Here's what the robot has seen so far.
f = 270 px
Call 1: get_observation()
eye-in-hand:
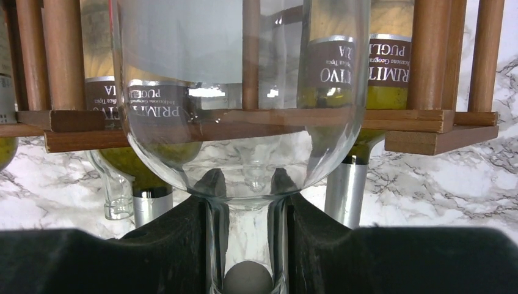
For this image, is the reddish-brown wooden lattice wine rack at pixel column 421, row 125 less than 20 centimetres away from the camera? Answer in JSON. {"value": true}
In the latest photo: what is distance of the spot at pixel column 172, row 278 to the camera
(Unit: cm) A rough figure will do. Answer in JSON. {"value_cm": 6}
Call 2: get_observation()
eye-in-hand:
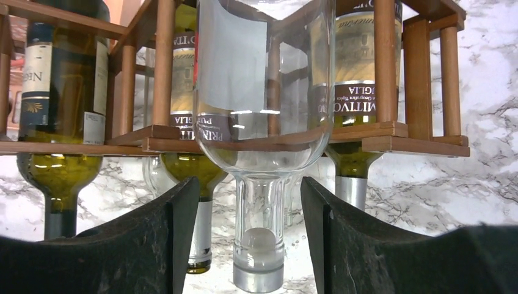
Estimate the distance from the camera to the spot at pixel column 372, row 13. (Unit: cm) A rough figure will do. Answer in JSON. {"value_cm": 21}
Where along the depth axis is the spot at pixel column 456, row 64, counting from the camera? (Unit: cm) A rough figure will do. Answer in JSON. {"value_cm": 23}
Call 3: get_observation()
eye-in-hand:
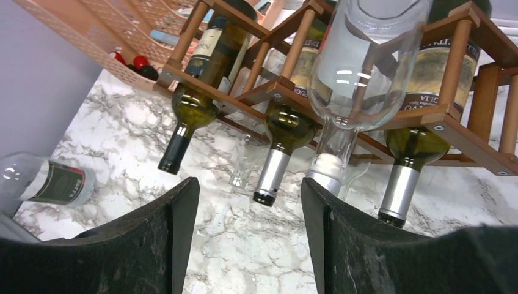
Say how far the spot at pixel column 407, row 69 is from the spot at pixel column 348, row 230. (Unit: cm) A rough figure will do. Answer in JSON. {"value_cm": 22}
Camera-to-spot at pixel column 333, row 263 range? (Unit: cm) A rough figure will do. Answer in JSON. {"value_cm": 8}
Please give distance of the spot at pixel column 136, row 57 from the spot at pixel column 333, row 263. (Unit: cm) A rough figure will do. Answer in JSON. {"value_cm": 70}
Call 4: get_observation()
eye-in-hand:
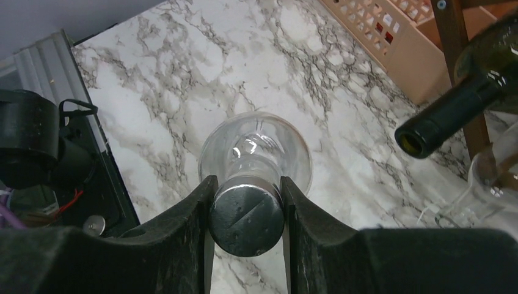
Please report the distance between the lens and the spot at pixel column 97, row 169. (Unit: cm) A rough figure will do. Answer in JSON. {"value_cm": 37}
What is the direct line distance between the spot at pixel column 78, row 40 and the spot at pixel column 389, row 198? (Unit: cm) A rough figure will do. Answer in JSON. {"value_cm": 61}
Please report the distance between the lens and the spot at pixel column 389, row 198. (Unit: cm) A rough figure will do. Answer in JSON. {"value_cm": 32}
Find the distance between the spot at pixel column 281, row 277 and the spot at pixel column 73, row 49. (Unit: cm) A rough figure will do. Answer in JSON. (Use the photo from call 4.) {"value_cm": 51}
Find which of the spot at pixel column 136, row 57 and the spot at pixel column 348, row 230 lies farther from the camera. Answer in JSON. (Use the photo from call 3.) {"value": "spot at pixel column 136, row 57"}
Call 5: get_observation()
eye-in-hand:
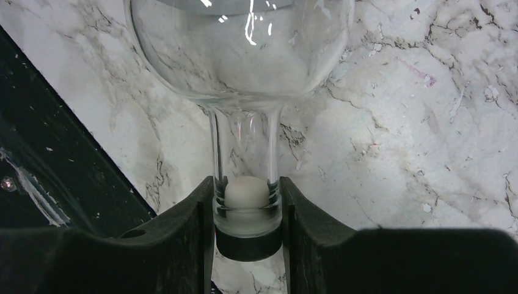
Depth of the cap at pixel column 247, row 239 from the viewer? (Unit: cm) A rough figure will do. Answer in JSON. {"value_cm": 11}
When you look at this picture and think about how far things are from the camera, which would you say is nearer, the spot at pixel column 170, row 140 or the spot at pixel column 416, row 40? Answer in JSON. {"value": "spot at pixel column 416, row 40"}
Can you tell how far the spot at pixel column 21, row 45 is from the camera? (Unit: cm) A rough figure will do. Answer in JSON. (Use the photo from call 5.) {"value_cm": 18}
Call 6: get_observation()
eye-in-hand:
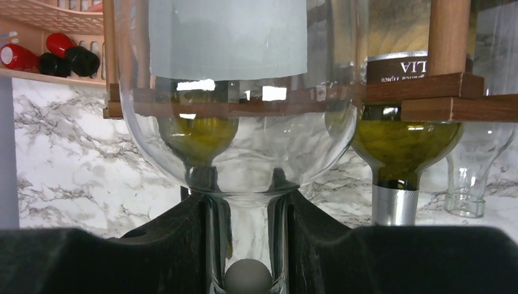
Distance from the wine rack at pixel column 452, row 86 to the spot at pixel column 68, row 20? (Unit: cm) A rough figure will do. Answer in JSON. {"value_cm": 44}
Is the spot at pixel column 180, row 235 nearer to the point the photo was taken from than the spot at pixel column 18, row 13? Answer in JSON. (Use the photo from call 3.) {"value": true}
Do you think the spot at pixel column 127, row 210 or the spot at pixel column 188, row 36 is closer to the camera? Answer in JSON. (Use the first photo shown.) {"value": "spot at pixel column 188, row 36"}
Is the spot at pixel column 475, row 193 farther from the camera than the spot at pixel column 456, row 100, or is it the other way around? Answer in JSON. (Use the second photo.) {"value": "spot at pixel column 475, row 193"}
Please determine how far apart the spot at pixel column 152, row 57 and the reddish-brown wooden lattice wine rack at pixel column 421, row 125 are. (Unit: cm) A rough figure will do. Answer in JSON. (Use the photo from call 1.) {"value_cm": 10}
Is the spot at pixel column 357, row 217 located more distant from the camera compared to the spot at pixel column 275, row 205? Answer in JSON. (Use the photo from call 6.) {"value": true}
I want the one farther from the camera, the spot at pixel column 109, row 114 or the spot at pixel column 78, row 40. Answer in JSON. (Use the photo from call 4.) {"value": "spot at pixel column 78, row 40"}
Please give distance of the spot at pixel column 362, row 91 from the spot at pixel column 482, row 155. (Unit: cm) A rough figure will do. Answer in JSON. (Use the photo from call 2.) {"value_cm": 27}
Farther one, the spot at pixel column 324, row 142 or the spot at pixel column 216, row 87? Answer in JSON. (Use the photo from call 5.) {"value": "spot at pixel column 324, row 142"}
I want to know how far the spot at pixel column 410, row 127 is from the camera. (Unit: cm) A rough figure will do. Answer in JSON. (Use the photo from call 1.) {"value_cm": 11}
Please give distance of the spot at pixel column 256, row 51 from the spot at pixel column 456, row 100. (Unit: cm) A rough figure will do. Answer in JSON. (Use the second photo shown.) {"value_cm": 19}
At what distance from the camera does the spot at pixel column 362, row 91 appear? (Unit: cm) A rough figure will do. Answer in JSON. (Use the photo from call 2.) {"value_cm": 22}
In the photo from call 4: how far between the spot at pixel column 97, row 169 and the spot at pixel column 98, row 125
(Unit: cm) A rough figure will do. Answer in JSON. {"value_cm": 7}
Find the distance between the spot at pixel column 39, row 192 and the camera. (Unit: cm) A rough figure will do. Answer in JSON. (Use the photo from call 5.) {"value_cm": 20}
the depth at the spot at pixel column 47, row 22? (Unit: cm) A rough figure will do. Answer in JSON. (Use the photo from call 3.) {"value_cm": 48}
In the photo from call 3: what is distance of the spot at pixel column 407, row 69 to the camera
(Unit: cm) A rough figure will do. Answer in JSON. {"value_cm": 24}
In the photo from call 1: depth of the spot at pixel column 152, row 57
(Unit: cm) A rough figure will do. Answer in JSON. {"value_cm": 8}
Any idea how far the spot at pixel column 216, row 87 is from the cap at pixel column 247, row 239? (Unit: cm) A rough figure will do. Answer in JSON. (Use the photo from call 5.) {"value_cm": 7}
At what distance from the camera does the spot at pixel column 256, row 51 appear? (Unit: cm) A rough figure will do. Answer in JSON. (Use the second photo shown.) {"value_cm": 15}
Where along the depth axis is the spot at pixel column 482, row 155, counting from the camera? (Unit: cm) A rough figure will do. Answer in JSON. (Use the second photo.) {"value_cm": 36}
